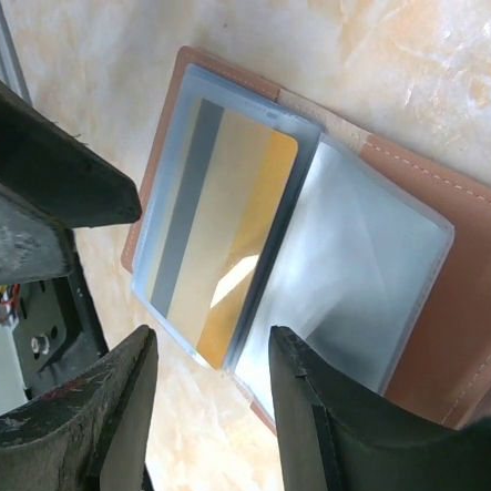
Question: I'm aiming for the holder at pixel (488, 266): left or right from here?
A. right
B. left
Answer: A.

Question: Depth estimate for the holder at pixel (488, 266), please.
A. 5 inches
B. 14 inches
C. 3 inches
D. 8 inches
Answer: A.

